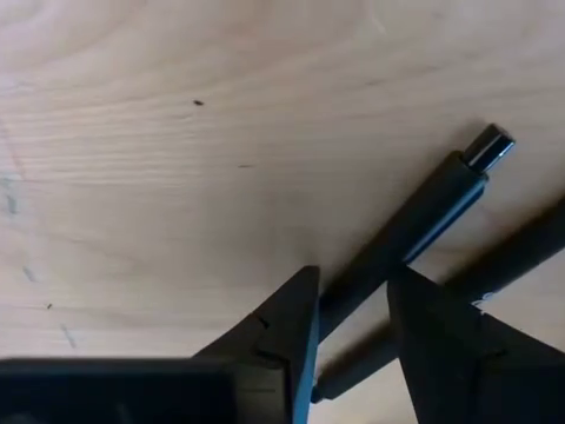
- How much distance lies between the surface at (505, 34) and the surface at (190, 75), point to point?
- 6.0 centimeters
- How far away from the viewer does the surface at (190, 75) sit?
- 7.6 centimeters
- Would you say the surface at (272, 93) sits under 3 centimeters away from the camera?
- No
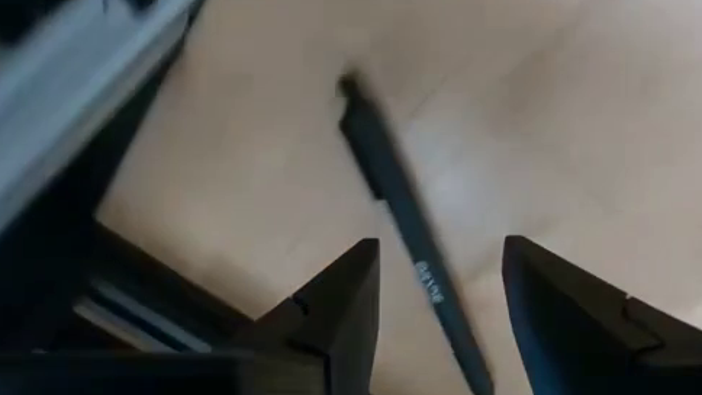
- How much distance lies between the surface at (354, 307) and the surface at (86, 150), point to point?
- 13.5 centimeters
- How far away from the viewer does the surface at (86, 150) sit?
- 16.8 centimeters
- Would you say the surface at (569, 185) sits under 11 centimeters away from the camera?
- No
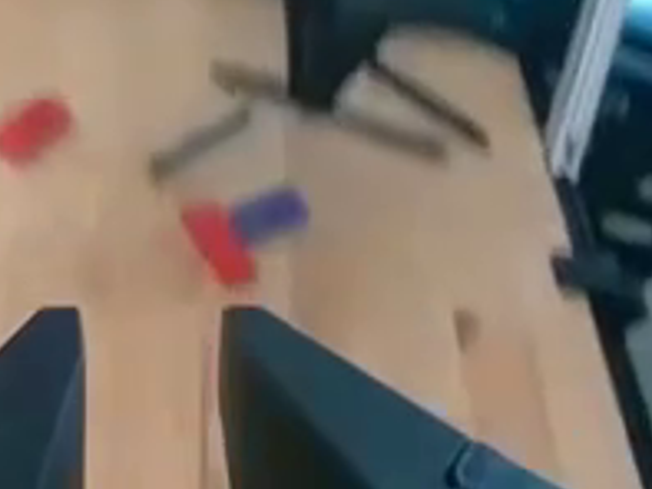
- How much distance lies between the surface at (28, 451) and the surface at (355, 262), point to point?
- 51.5 centimeters
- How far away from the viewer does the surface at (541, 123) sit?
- 75.6 centimeters
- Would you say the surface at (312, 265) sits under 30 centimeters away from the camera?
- No
